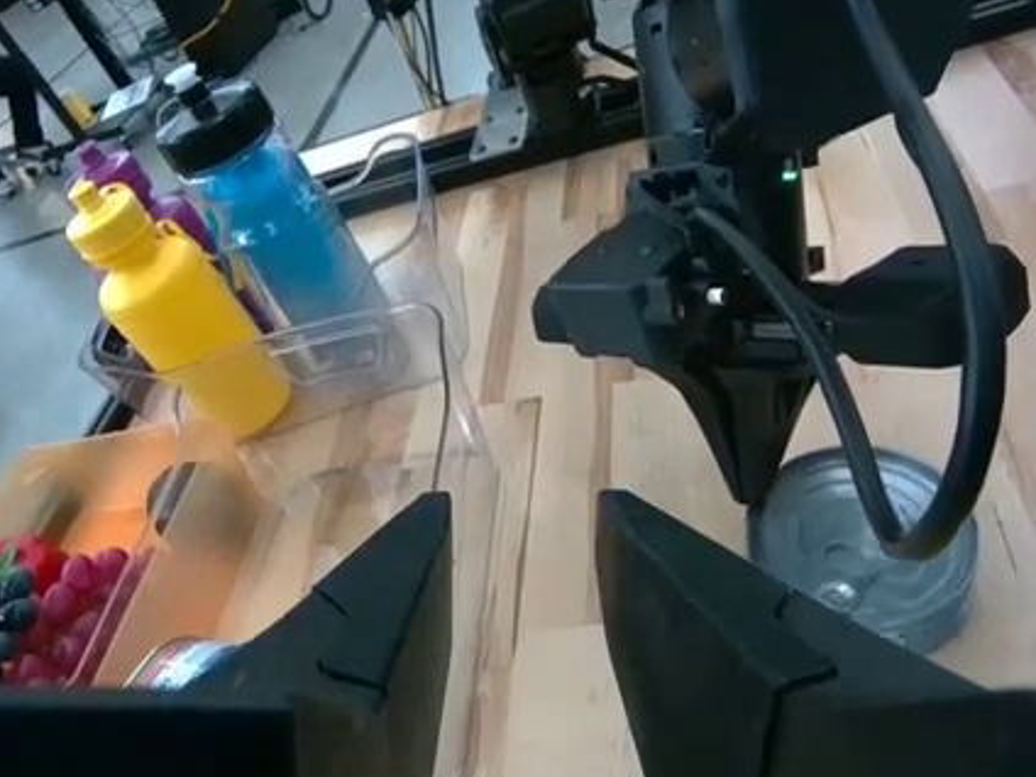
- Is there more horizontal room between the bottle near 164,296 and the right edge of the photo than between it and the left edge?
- yes
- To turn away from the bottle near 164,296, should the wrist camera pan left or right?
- right
